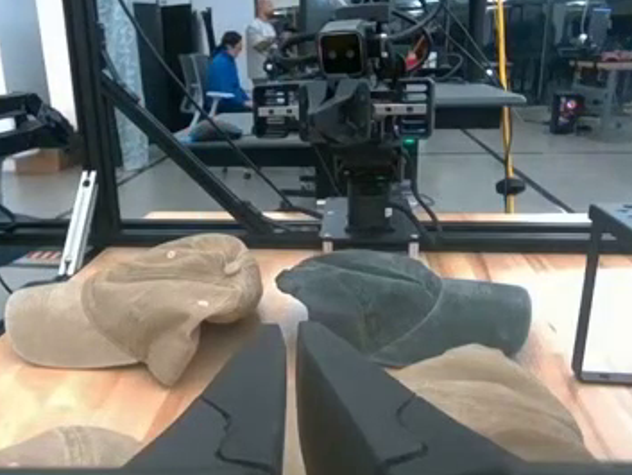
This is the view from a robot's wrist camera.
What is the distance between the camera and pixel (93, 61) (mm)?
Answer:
706 mm
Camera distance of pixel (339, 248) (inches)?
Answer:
29.5 in
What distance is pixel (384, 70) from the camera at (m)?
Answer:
0.606 m
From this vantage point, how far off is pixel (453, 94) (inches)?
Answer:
50.8 in
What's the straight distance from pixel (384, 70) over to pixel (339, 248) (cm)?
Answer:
23.5 cm
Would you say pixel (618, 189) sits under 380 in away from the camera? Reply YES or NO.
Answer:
YES
